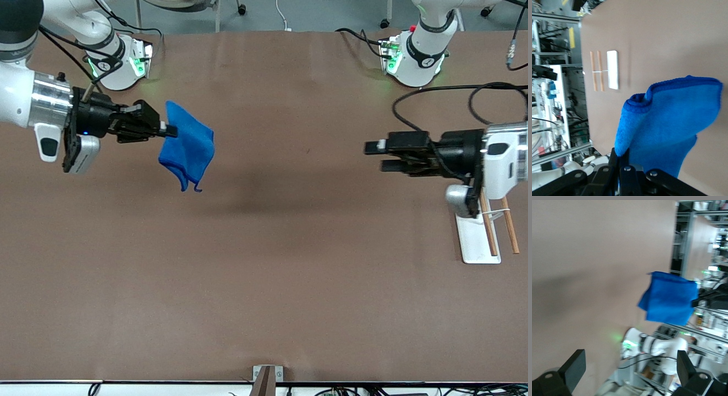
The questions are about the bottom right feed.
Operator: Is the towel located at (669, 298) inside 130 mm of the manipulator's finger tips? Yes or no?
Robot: no
